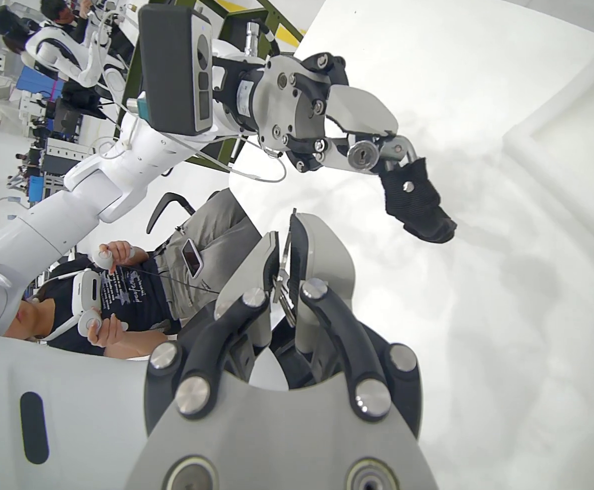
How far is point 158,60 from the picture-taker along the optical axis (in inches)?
4.85

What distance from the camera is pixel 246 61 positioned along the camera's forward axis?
21.5cm

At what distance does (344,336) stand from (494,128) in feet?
1.341

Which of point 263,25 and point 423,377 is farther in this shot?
point 423,377

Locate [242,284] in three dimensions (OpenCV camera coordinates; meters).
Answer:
(-0.023, 0.016, 0.095)

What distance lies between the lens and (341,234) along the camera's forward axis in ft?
1.543

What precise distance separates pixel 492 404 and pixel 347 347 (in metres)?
0.401

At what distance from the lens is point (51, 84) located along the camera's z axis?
343.4cm

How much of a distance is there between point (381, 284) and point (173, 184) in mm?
2377

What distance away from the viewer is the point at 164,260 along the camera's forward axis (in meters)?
0.910

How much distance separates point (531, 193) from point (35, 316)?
115.3 cm

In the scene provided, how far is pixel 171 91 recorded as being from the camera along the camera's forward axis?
0.132 metres

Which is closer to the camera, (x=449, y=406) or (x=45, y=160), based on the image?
(x=449, y=406)

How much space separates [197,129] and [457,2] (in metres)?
0.491

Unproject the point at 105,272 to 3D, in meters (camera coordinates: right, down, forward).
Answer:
(-0.696, 0.101, 0.821)

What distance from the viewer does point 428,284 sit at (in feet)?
1.227

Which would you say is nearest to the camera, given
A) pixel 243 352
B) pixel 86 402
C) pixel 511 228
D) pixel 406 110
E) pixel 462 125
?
pixel 243 352

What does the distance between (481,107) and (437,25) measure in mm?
170

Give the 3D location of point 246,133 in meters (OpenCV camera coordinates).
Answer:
(-0.059, -0.124, 0.256)

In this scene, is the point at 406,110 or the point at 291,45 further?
the point at 291,45

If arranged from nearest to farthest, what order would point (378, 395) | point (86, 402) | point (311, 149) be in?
1. point (378, 395)
2. point (311, 149)
3. point (86, 402)

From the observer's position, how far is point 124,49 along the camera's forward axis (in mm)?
1692

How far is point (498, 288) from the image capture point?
31.8cm
